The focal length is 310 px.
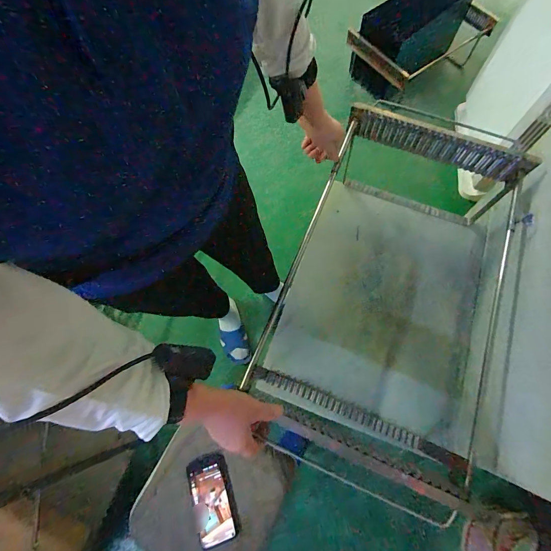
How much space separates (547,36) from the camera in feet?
3.393

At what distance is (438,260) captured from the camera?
2.625 feet

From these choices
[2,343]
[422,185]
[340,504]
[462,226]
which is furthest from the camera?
[422,185]

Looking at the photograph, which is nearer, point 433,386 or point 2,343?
point 2,343

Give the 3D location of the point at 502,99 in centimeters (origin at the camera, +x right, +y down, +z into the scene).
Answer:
(100.1, -77.8, 126.6)

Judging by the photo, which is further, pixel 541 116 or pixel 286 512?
pixel 541 116

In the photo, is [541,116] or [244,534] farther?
[541,116]

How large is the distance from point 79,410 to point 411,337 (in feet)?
2.297

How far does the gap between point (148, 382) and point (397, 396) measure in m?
0.580

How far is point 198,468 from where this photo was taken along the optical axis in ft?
2.480

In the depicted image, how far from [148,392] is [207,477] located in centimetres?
52.0

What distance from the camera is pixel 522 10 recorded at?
109.9 cm

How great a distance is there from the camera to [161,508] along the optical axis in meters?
0.748

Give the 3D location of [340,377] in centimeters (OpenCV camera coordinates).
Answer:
(15.7, 23.6, 74.4)

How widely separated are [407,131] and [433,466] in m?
0.708

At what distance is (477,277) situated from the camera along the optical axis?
77.0cm

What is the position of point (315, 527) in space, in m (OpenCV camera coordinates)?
(0.088, 0.523, 0.684)

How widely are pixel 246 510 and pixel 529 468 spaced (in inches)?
21.74

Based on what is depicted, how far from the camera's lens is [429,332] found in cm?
76.7

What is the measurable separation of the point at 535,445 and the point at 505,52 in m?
1.587

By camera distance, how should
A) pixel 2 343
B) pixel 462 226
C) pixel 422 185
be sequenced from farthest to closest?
pixel 422 185 > pixel 462 226 > pixel 2 343

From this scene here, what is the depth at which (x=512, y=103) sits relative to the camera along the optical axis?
1.207 m

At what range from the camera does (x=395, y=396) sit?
719 millimetres
